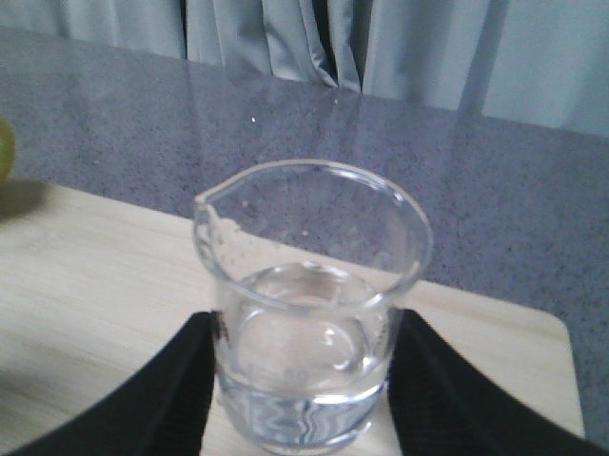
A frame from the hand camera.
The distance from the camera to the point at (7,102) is 17in.
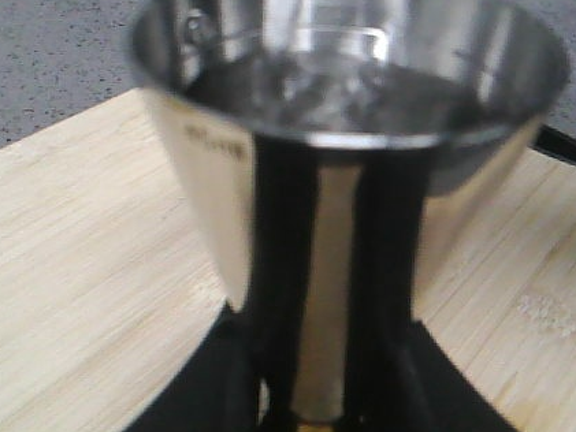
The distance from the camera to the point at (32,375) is 8in.
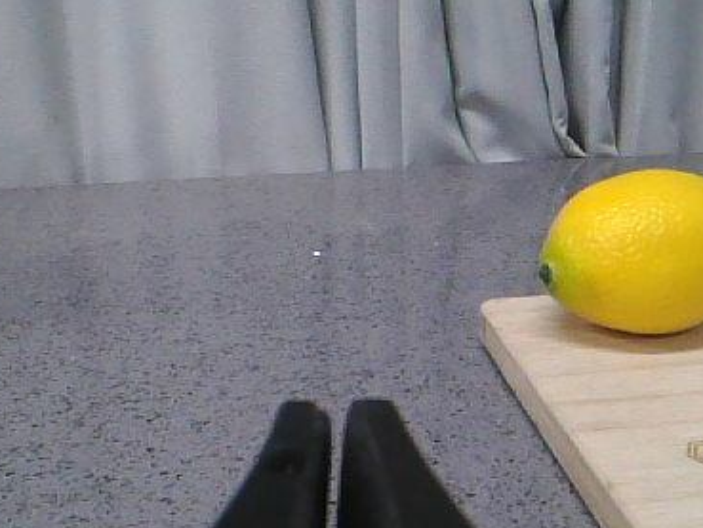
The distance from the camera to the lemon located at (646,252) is 14in.
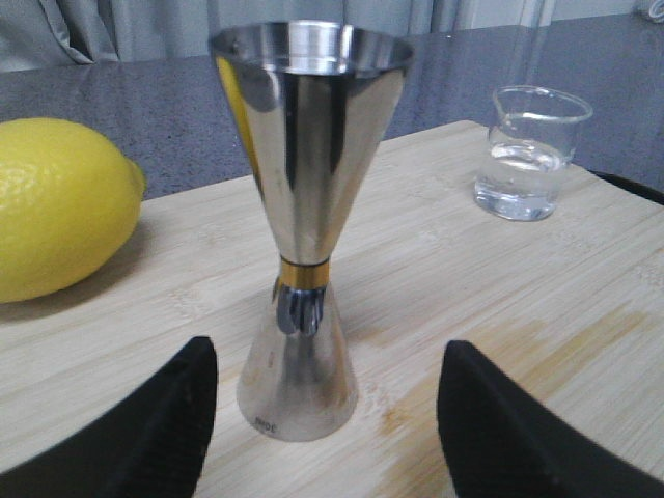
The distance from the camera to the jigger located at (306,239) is 5in.
